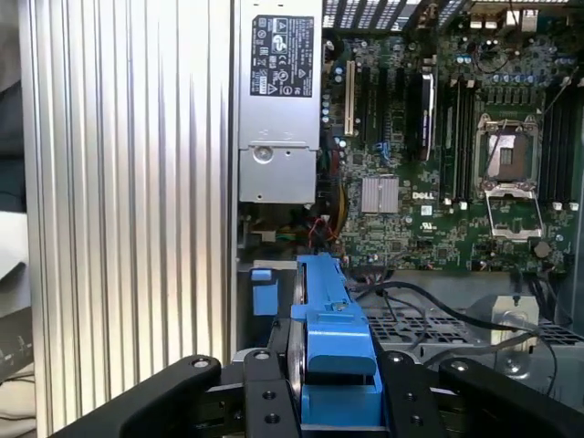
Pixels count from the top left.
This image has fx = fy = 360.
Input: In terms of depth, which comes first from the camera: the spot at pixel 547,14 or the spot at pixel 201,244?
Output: the spot at pixel 201,244
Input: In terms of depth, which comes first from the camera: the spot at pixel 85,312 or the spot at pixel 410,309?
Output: the spot at pixel 85,312
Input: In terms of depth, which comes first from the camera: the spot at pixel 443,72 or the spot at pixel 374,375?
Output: the spot at pixel 374,375
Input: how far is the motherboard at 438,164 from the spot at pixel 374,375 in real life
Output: 399 mm
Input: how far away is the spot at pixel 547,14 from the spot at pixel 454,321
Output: 375 mm
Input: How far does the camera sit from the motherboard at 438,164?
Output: 442 mm
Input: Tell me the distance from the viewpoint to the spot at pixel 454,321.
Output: 428 mm
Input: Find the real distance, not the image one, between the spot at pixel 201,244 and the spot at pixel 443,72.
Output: 354 mm
